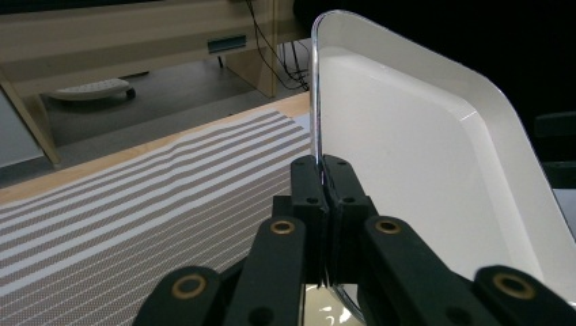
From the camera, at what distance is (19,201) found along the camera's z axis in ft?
1.219

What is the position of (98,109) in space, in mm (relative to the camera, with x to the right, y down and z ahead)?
(-1049, -297, 1616)

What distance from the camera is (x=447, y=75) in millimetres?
252

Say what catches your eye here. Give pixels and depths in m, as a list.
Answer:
- plate (423,169): 0.204 m

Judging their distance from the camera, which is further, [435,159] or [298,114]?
[298,114]

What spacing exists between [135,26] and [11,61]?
441 mm

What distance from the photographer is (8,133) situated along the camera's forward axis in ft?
3.648

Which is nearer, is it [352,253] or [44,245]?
[352,253]

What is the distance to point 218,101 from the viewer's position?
174.1 cm

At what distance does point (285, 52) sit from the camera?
187.5 centimetres

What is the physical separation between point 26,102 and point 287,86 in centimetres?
131.5

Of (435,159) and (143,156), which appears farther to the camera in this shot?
(143,156)

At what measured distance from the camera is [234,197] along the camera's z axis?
380mm

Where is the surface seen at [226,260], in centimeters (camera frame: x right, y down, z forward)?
(-6.6, 10.2, 31.1)

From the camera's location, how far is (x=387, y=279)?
0.193 ft

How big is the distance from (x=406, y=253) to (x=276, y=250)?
0.090 ft

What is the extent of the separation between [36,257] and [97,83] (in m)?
1.615

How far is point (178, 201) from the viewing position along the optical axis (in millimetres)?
370
